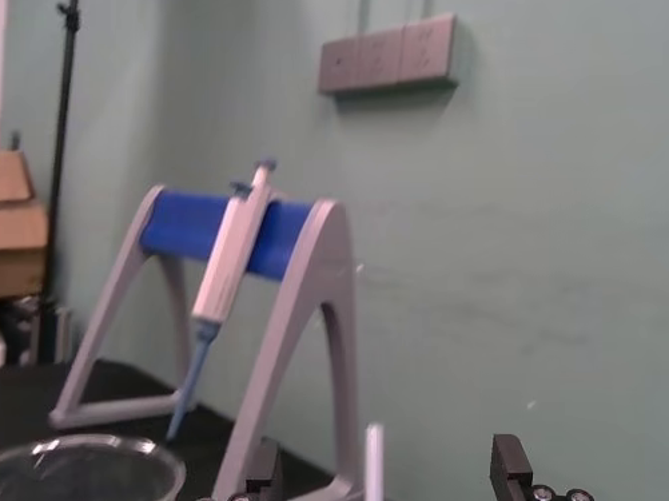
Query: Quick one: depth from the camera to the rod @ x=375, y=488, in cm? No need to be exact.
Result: 20 centimetres
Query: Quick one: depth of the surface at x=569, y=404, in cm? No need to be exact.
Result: 63 centimetres
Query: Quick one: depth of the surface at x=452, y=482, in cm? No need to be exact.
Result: 74 centimetres
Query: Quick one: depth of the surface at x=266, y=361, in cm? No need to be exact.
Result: 40 centimetres
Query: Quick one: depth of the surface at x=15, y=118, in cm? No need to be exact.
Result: 228 centimetres
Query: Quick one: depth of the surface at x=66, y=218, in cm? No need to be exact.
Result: 181 centimetres
